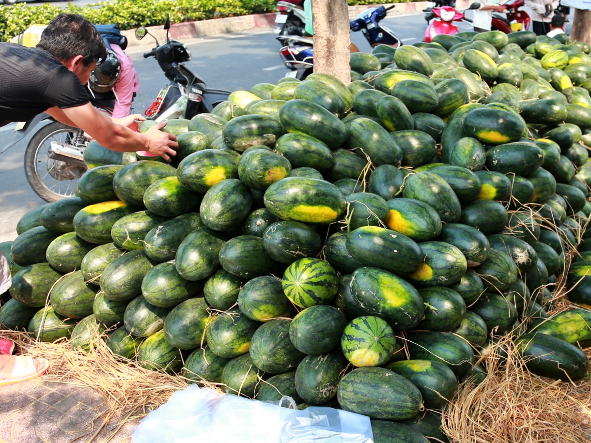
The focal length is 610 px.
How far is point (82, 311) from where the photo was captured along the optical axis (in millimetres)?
3508

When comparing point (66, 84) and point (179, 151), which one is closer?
point (66, 84)

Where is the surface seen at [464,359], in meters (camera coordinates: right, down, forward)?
(0.78, 0.63, 2.83)

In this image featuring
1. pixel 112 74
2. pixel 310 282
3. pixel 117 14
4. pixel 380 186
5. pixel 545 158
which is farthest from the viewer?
pixel 117 14

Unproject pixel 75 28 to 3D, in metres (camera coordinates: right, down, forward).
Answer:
(-1.14, -1.00, 3.17)

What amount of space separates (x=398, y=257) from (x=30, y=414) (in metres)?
1.90

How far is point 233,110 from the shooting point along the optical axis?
4.14 m

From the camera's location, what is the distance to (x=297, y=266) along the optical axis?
287cm

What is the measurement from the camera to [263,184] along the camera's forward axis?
3.13 m

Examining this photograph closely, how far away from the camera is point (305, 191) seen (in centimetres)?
295

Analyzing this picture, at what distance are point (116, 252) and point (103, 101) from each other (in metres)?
2.61

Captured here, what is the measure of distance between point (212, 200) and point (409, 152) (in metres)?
1.32

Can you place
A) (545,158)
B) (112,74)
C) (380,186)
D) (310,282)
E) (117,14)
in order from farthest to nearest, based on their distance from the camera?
(117,14)
(112,74)
(545,158)
(380,186)
(310,282)

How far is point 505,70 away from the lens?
529cm

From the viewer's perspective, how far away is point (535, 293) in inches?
141

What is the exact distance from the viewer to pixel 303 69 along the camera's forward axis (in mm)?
8249

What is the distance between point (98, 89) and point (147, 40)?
921 cm

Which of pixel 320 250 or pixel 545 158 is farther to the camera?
pixel 545 158

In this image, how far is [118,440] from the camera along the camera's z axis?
280cm

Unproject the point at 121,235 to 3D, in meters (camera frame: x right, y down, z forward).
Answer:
(-0.94, 0.07, 3.37)

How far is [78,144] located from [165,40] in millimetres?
9427

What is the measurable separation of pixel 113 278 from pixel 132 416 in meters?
0.72

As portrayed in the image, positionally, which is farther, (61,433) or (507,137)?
(507,137)
